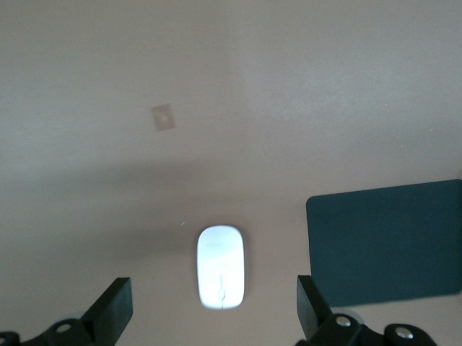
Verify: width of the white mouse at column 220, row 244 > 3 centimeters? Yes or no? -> Yes.
